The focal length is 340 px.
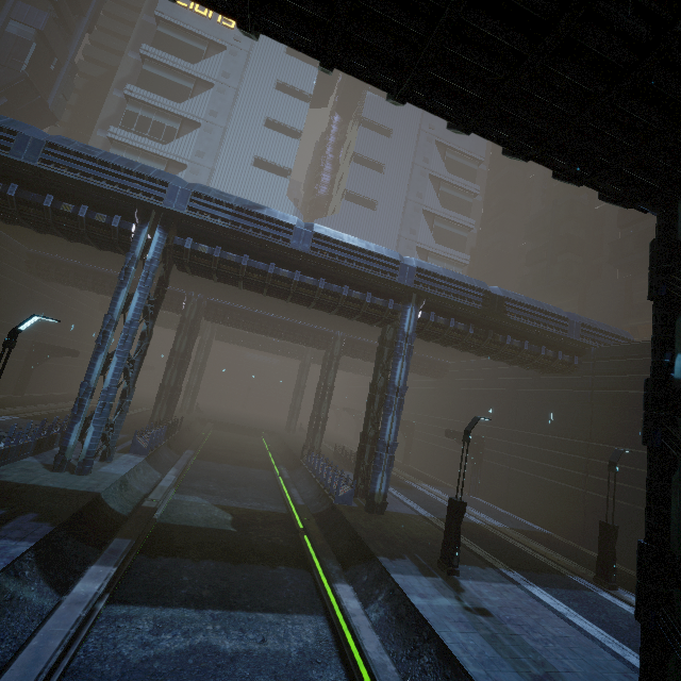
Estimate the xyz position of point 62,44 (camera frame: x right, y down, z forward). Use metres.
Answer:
(-30.41, -32.39, 37.22)

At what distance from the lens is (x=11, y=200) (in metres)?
14.5

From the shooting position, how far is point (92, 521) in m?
11.5

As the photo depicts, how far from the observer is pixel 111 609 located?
8.48m

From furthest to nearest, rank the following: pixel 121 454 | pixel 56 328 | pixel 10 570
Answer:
pixel 56 328 > pixel 121 454 > pixel 10 570

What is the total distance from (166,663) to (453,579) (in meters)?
8.93

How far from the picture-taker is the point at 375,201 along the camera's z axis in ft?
159

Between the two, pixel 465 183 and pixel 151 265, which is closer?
pixel 151 265

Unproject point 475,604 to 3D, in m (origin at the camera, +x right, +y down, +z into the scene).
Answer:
(4.07, 7.99, 10.29)

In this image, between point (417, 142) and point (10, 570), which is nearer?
point (10, 570)

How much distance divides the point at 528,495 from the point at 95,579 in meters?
25.3

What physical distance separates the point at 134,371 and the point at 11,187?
925 centimetres

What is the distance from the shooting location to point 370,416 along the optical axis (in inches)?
776

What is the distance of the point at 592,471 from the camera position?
65.8 ft

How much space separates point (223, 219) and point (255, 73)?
42.0 meters

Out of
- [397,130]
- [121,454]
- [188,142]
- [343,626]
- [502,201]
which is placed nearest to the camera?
[343,626]

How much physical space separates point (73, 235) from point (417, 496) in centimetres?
2522

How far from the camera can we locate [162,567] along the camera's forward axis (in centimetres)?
1071

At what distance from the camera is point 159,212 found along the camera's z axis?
16.1 meters

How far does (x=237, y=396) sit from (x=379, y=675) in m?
68.6

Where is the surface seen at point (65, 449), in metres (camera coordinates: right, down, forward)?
(-11.25, 4.46, 13.93)

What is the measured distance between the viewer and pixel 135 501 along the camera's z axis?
14.9m

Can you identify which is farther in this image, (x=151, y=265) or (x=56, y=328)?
(x=56, y=328)
